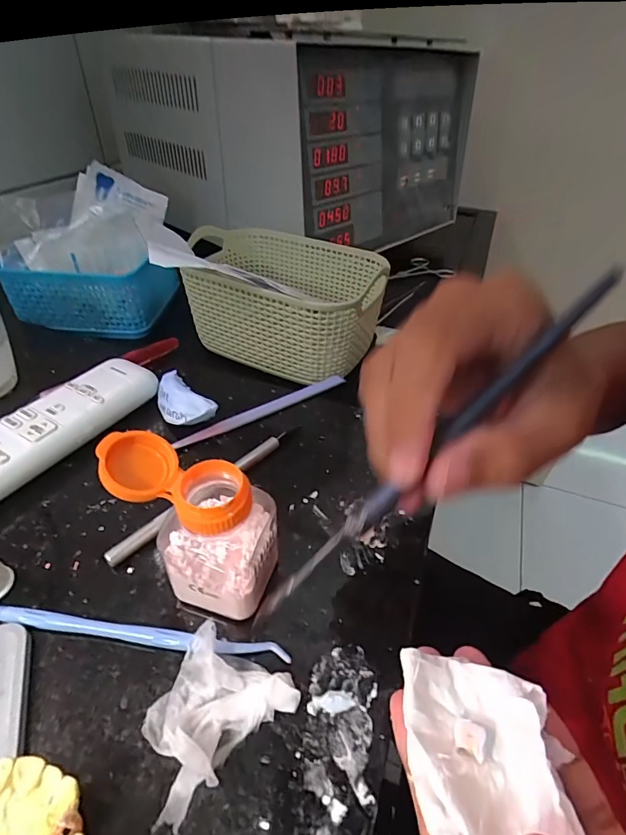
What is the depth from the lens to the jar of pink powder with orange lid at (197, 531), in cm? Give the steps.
Opposite edges: (114, 431), (242, 621)
Real size parallel to the image plane ≈ 9.9 cm
Size in pixels = sqrt((242 - 114)^2 + (621 - 431)^2) = 229 px
Focal length ≈ 430 px
Distance = focal length * real size / size in pixels = 430 * 9.9 / 229 = 18.6 cm
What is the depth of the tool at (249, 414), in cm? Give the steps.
Opposite edges: (173, 448), (344, 378)
Real size parallel to the image plane ≈ 13.0 cm
Size in pixels = sqrt((344 - 173)^2 + (448 - 378)^2) = 185 px
Distance = focal length * real size / size in pixels = 430 * 13.0 / 185 = 30.2 cm
